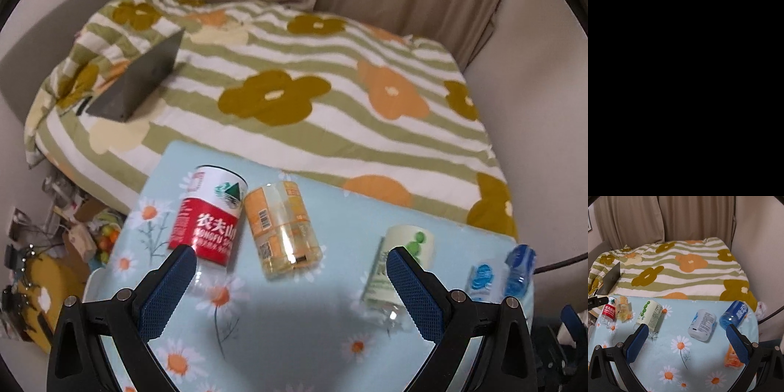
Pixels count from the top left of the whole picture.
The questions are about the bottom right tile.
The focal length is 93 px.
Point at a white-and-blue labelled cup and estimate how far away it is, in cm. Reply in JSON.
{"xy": [702, 323], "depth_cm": 22.7}
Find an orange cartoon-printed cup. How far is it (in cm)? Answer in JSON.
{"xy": [732, 357], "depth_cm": 17.5}
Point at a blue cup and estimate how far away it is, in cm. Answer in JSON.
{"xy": [734, 315], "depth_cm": 23.1}
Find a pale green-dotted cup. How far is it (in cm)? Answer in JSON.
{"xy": [649, 315], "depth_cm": 25.0}
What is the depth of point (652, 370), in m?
0.202
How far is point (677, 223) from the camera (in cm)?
99.4
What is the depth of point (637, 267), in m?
0.834
